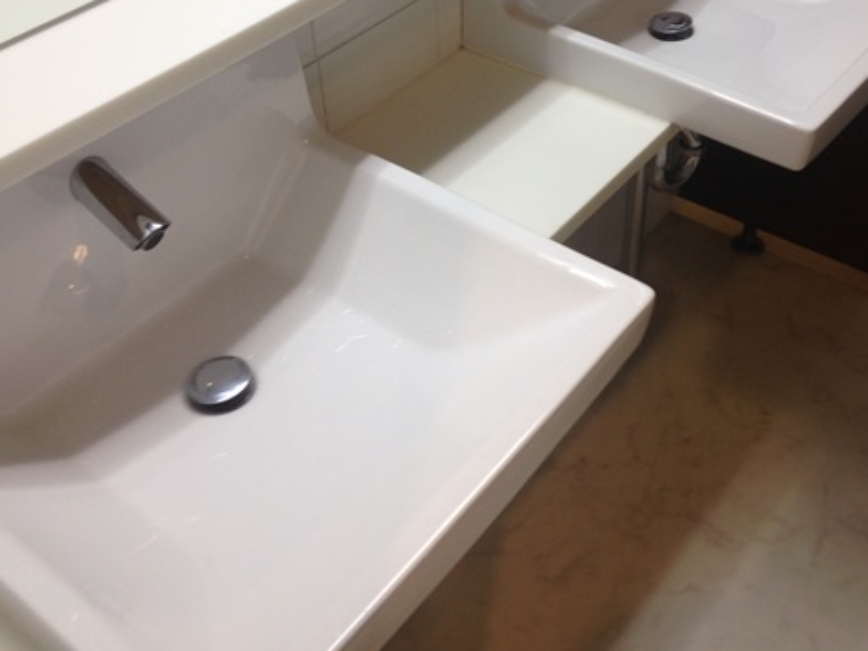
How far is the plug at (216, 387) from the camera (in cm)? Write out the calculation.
Opposite edges: (185, 384), (255, 384)
Actual size ≈ 6.8 cm
Size in pixels = 255 − 185 = 70 px
Focal length ≈ 1150 px
Distance from the camera = focal length × actual size / size in pixels = 1150 × 6.8 / 70 = 111.7 cm
